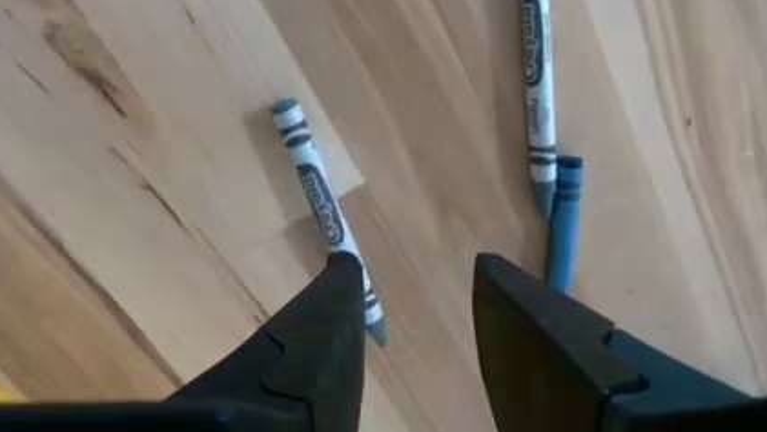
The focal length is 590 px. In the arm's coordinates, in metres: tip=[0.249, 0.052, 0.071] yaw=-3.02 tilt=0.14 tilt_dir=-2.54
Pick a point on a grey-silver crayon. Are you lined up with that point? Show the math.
Grey-silver crayon: pixel (290, 119)
Spot straight below the gripper: (372, 159)
Error right in the image ≈ -0.025 m
Error up in the image ≈ 0.014 m
Image right, in the arm's axes = (cos(yaw), sin(yaw)) = (cos(-3.02), sin(-3.02)) = (-0.993, -0.121)
Image up, in the arm's axes = (-sin(yaw), cos(yaw)) = (0.121, -0.993)
Move = error right × image right + error up × image up = -0.025 × (-0.993, -0.121) + 0.014 × (0.121, -0.993) = (0.027, -0.011) m
New position = tip + move = (0.249, 0.052) + (0.027, -0.011) = (0.276, 0.041) m
Length of the move = √(0.027² + (-0.011)²) = 0.029 m
Lined up (within 0.02 m)? 0.029 ≥ 0.02, so no
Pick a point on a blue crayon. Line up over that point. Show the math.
Blue crayon: pixel (565, 206)
Spot straight below the gripper: (372, 159)
Error right in the image ≈ 0.065 m
Error up in the image ≈ -0.018 m
Image right, in the arm's axes = (cos(yaw), sin(yaw)) = (cos(-3.02), sin(-3.02)) = (-0.993, -0.121)
Image up, in the arm's axes = (-sin(yaw), cos(yaw)) = (0.121, -0.993)
Move = error right × image right + error up × image up = 0.065 × (-0.993, -0.121) + (-0.018) × (0.121, -0.993) = (-0.067, 0.010) m
New position = tip + move = (0.249, 0.052) + (-0.067, 0.010) = (0.182, 0.062) m
Length of the move = √((-0.067)² + 0.010²) = 0.068 m
Lined up before the move (within 0.02 m)? 0.068 ≥ 0.02, so no
